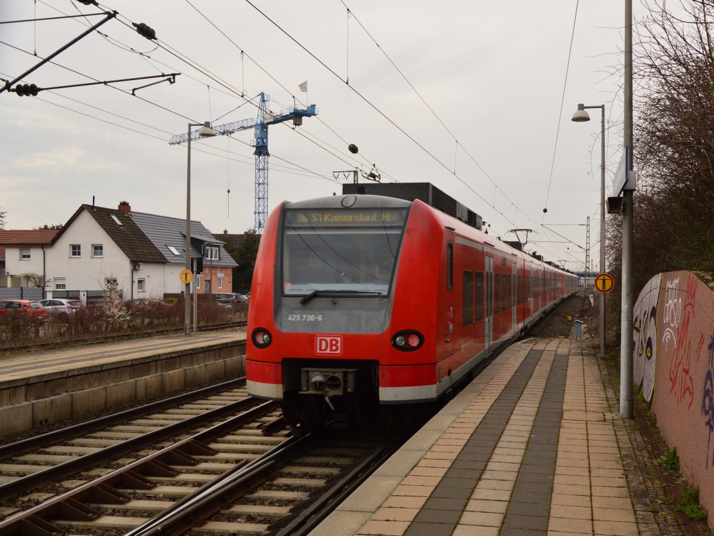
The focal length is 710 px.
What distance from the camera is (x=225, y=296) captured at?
164 feet

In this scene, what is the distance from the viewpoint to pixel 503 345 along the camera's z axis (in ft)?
60.3

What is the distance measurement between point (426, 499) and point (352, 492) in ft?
3.23

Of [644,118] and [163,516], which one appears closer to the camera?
[163,516]

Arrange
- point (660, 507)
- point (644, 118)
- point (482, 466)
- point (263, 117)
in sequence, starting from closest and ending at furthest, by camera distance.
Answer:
1. point (660, 507)
2. point (482, 466)
3. point (644, 118)
4. point (263, 117)

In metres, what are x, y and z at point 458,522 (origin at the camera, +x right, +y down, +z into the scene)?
(0.69, 1.72, 4.83)

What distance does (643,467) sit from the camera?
6.38 m

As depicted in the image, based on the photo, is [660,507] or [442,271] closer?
[660,507]

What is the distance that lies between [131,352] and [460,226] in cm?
1022

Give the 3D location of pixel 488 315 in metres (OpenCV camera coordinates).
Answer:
(2.47, 0.89, 13.34)

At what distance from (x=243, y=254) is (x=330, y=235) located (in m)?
56.7

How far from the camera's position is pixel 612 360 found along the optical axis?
1599 cm

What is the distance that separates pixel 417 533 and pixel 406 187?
22.1ft

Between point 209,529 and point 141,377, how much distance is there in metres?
8.02

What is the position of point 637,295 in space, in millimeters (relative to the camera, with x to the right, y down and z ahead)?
(6235, 613, 15854)

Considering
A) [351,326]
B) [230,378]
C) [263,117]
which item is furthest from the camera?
[263,117]

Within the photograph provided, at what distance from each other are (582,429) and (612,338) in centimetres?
1220

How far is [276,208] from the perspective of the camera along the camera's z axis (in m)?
9.03

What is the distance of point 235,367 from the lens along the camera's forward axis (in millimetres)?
17493

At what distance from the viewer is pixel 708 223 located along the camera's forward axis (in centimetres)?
974

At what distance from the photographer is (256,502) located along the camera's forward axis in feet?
22.0

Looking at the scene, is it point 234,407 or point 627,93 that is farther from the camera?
point 234,407

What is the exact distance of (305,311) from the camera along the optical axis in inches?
328
